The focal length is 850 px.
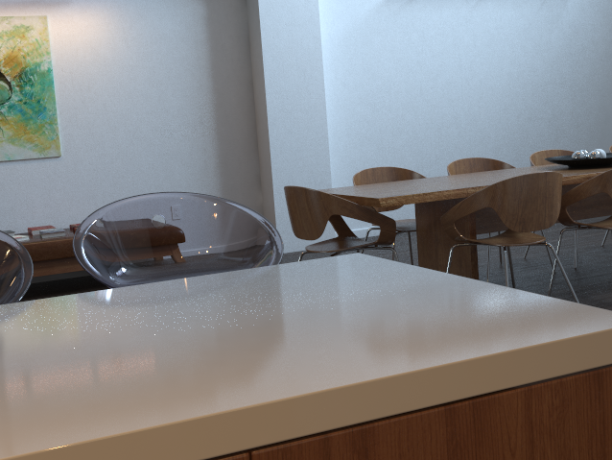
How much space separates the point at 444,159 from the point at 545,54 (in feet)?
5.70

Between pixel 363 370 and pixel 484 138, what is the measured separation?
8.32 m

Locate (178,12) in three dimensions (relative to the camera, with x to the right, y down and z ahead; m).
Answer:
(-1.15, -1.97, 7.63)

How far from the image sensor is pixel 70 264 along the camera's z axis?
21.6 feet

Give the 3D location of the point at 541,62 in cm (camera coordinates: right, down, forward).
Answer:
(259, -184, 933)

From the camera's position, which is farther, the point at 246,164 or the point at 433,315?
the point at 246,164

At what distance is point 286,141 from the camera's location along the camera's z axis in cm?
785

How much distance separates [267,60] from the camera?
303 inches

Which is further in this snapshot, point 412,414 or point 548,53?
point 548,53

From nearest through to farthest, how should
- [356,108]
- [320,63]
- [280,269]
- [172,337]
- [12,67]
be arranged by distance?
1. [172,337]
2. [280,269]
3. [12,67]
4. [320,63]
5. [356,108]

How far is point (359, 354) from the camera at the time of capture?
45.4 inches

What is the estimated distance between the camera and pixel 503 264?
21.4ft

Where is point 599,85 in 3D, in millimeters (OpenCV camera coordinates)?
(3342, -1642, 9684)

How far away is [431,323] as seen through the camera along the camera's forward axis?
1.30 metres

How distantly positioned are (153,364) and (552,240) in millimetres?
6740

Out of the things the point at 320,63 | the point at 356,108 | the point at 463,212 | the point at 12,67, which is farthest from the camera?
the point at 356,108

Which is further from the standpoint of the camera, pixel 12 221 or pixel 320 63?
pixel 320 63

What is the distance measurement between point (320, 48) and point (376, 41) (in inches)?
32.6

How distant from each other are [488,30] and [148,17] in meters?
3.68

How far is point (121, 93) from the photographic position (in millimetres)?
7487

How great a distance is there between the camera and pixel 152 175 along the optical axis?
25.1ft

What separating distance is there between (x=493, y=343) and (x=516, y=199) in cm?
343

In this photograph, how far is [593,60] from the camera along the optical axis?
31.6 feet
